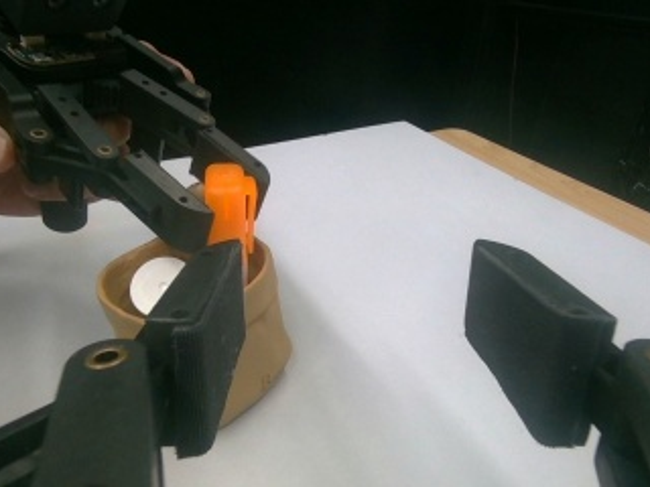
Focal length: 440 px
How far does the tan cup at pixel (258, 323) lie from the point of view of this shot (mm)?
It's roughly 199 millimeters from the lens.

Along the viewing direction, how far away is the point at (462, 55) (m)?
It's 1.348 meters away.

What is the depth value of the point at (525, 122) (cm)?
138.9 centimeters, roughly.

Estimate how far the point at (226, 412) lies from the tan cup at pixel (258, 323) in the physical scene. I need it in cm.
The distance is about 4.7 centimeters.

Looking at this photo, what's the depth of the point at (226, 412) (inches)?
It's roughly 8.1 inches from the lens.

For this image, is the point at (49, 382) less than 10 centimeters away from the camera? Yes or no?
No

